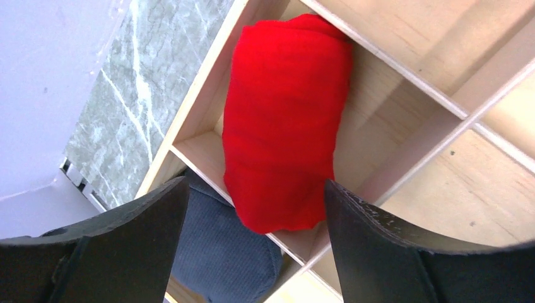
The longest visible dimension of the red fabric is 0.112m.
To grasp the red fabric, the gripper must open about 0.059m.
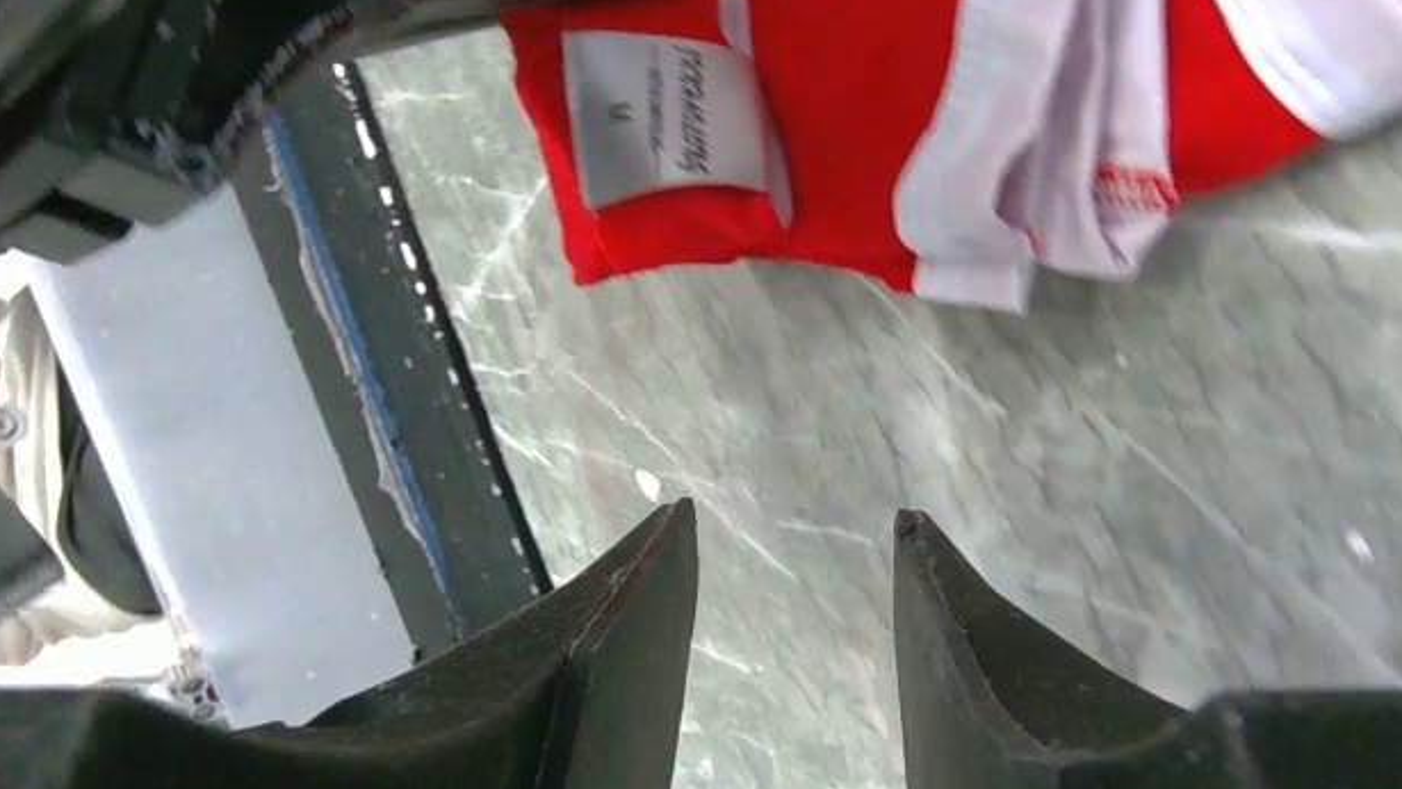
To grasp the sewn label @ (664, 96), the gripper must open about 0.034m.
